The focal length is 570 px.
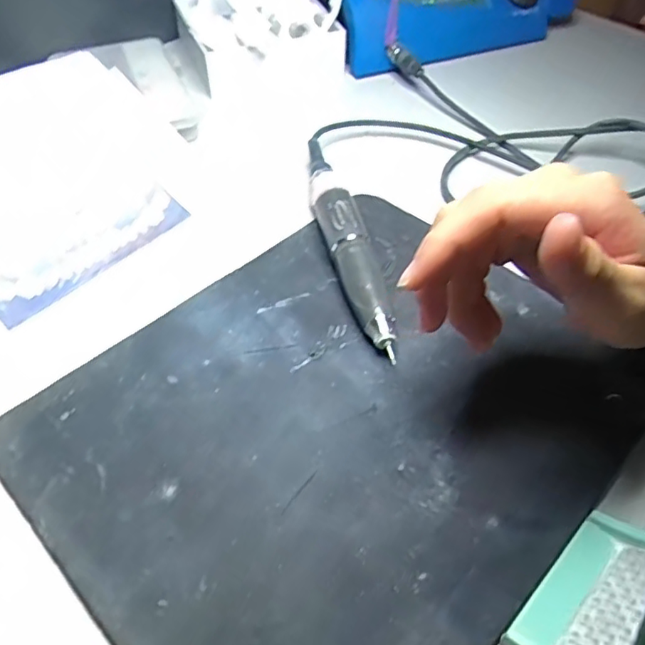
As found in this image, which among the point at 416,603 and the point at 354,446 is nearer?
the point at 416,603

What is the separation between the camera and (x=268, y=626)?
0.234m

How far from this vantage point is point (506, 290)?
361 millimetres

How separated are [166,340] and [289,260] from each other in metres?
0.099

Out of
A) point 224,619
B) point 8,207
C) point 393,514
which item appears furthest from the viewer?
point 8,207

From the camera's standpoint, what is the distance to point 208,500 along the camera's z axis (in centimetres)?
27.0

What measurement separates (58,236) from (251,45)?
25.8cm

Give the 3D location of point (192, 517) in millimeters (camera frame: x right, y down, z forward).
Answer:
(-60, 91, 265)

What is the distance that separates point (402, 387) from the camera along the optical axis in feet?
1.031

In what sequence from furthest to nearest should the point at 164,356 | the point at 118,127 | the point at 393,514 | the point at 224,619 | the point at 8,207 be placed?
the point at 118,127 > the point at 8,207 > the point at 164,356 > the point at 393,514 > the point at 224,619

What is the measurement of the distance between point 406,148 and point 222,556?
0.384 meters

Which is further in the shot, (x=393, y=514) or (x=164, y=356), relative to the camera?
(x=164, y=356)

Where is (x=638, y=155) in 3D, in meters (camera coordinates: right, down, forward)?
(0.269, -0.142, 0.486)

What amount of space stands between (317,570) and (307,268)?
19.0 centimetres

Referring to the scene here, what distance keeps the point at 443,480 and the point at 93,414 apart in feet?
0.602

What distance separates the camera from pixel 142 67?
1.666 ft

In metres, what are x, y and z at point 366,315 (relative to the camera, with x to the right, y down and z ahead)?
(0.026, -0.004, 0.329)

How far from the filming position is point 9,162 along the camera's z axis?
15.37 inches

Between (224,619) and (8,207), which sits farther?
(8,207)

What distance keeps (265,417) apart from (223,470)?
0.116 feet

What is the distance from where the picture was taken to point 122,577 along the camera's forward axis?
0.247 m

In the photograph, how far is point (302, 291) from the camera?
362 millimetres

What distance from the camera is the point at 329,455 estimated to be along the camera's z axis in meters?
0.286
